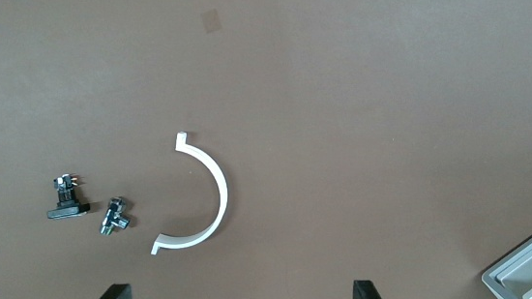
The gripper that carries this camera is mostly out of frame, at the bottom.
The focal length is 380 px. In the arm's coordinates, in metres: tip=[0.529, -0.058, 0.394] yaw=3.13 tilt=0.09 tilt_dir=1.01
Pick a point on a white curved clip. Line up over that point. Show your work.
White curved clip: pixel (164, 241)
Where the gripper would land: (274, 146)
Error right in the picture ≈ -0.170 m
Error up in the picture ≈ -0.143 m
Picture right, in the arm's axes = (cos(yaw), sin(yaw)) = (cos(3.13), sin(3.13)) = (-1.000, 0.012)
Picture up, in the arm's axes = (-sin(yaw), cos(yaw)) = (-0.012, -1.000)
Move = error right · picture right + error up · picture up = -0.170 · (-1.000, 0.012) + (-0.143) · (-0.012, -1.000) = (0.172, 0.141) m
Goal = tip + move = (0.529, -0.058) + (0.172, 0.141) = (0.701, 0.083) m
Distance to move = √(0.172² + 0.141²) = 0.222 m
Lined up already (within 0.02 m)? 0.222 ≥ 0.02, so no
